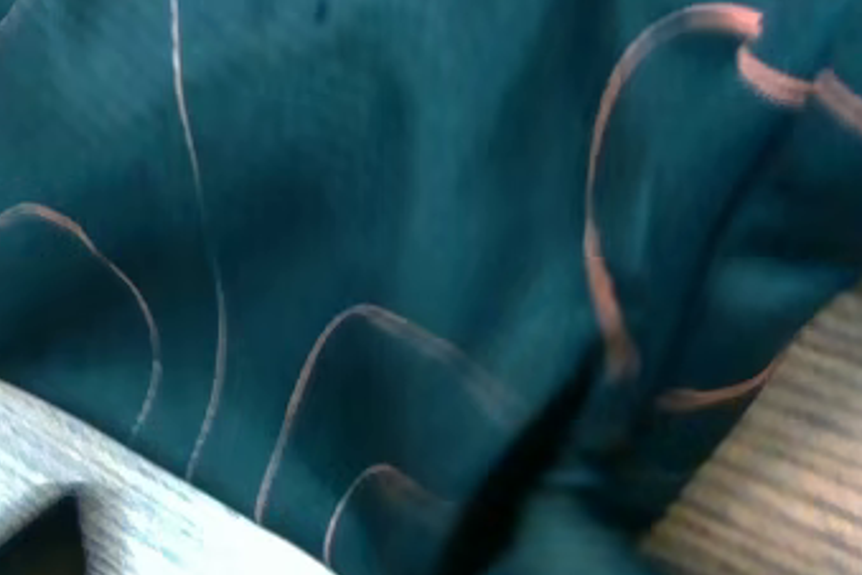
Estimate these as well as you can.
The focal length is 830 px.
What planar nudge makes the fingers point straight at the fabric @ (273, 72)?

Slide 0.6 centimetres left and 4.2 centimetres up.

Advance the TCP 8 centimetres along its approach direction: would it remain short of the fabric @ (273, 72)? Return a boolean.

false

